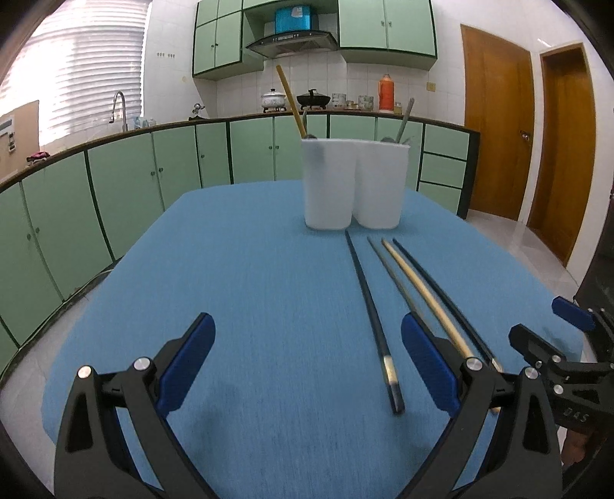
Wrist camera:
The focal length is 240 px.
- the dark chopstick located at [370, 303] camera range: 19 cm
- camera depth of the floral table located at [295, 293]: Not in frame
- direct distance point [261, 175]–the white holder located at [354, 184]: 189 cm
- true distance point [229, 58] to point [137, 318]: 245 cm
